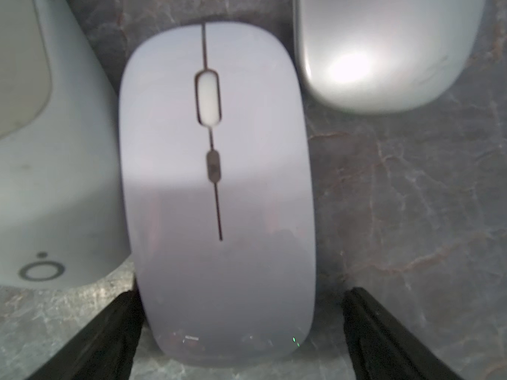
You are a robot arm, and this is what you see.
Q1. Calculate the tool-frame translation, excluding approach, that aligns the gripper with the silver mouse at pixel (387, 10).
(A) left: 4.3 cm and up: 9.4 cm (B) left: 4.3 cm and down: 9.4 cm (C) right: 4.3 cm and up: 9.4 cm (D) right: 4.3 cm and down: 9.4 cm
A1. (C) right: 4.3 cm and up: 9.4 cm

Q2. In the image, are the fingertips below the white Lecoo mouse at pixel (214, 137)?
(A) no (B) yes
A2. (B) yes

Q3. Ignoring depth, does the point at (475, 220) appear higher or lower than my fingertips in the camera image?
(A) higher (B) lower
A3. (A) higher

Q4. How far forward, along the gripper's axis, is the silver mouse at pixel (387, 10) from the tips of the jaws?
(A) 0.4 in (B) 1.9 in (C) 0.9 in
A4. (C) 0.9 in

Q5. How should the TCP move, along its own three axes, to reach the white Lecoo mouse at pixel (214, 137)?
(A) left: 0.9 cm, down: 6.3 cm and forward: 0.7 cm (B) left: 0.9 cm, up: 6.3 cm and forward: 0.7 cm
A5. (B) left: 0.9 cm, up: 6.3 cm and forward: 0.7 cm

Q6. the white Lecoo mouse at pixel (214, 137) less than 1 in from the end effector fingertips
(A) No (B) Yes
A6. (A) No

